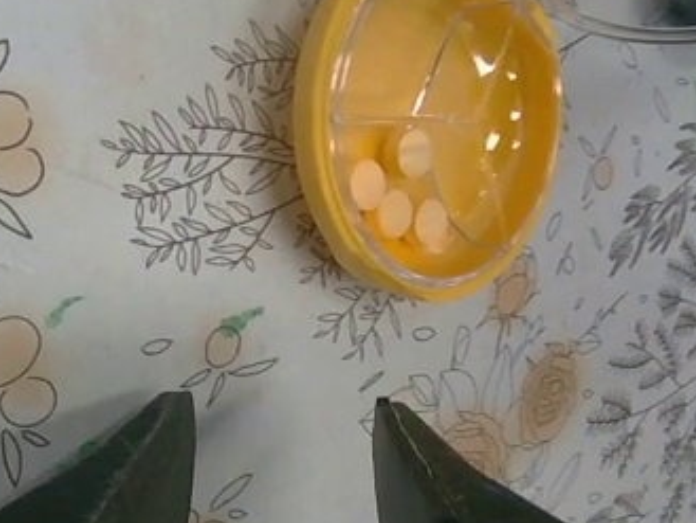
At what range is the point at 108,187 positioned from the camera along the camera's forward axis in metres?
0.140

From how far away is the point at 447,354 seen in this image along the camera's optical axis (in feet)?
0.672

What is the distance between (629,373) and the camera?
26.5 centimetres

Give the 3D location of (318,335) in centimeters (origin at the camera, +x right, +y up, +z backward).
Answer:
(-0.6, -1.6, -17.6)

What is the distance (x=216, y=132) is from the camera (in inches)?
6.02

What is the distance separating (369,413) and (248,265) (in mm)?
50

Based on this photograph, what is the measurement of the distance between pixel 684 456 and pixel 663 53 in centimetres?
14.1

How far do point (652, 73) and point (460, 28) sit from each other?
0.097 meters

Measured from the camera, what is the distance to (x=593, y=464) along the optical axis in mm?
259

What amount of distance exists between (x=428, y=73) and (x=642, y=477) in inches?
6.83

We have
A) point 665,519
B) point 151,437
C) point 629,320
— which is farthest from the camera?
point 665,519

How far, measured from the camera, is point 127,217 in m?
0.143

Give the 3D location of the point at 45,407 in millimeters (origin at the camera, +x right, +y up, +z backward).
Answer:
(-51, -25, -136)

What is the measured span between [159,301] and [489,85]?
89 millimetres

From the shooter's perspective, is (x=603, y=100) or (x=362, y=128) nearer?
(x=362, y=128)

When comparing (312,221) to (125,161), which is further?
(312,221)

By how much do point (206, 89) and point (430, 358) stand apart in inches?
3.41

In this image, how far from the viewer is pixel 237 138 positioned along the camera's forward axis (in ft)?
0.513

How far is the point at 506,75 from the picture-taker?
0.623 feet

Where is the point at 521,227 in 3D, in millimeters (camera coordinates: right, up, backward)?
(38, 7, -189)

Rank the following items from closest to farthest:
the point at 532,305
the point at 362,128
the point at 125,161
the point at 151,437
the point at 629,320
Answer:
the point at 151,437, the point at 125,161, the point at 362,128, the point at 532,305, the point at 629,320

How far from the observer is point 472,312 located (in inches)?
8.24

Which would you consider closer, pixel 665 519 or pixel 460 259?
pixel 460 259
